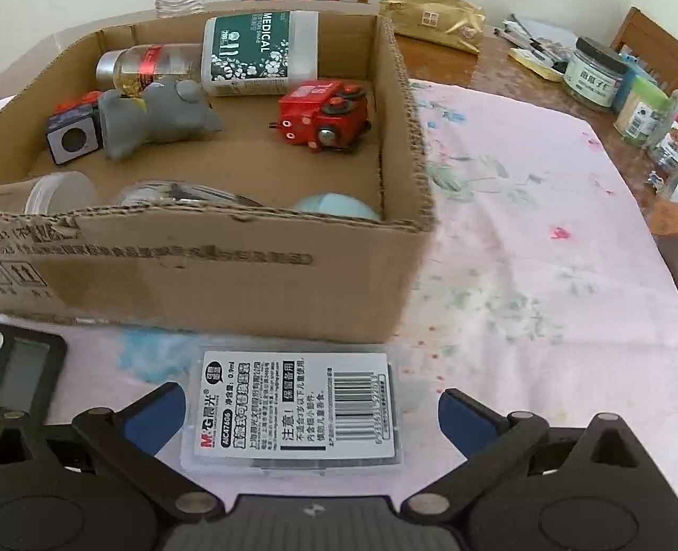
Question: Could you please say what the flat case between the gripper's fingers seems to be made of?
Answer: Clear plastic

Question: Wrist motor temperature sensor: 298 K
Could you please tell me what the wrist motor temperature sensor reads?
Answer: 298 K

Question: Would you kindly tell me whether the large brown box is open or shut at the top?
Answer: Open at the top

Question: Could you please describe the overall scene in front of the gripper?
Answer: A table with a pale floral cloth holds a box of assorted small items, including a red toy, a grey animal-shaped figure and some containers. A flat labelled case lies between the gripper's fingers, and several jars stand on the bare wood in the background.

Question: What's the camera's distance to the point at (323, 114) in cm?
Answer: 20.5 cm

